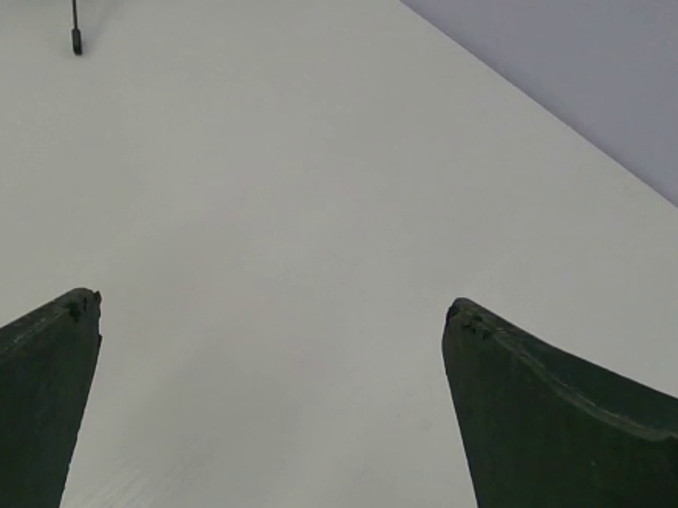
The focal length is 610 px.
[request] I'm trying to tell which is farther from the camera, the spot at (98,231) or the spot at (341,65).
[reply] the spot at (341,65)
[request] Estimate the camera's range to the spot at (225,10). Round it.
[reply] 24 inches
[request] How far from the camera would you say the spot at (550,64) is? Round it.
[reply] 25 inches
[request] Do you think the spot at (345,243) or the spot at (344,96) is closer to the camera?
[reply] the spot at (345,243)
